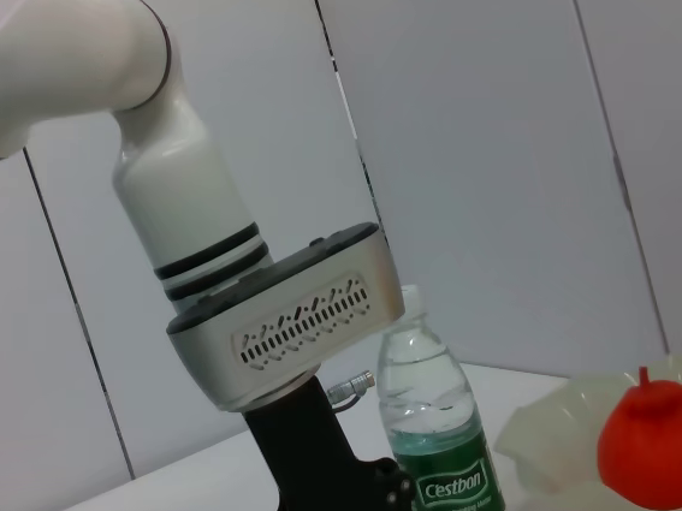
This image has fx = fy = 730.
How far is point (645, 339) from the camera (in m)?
0.652
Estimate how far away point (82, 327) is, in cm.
84.0
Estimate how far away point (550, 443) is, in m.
0.517
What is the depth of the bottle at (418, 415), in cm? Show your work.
Real size ~ 5.8 cm
Edges: (384, 426), (474, 399)
Apparent size = sqrt((474 - 384)**2 + (426 - 399)**2) = 94 px
Distance from the camera = focal length * real size / apparent size = 730 * 5.8 / 94 = 45.0 cm
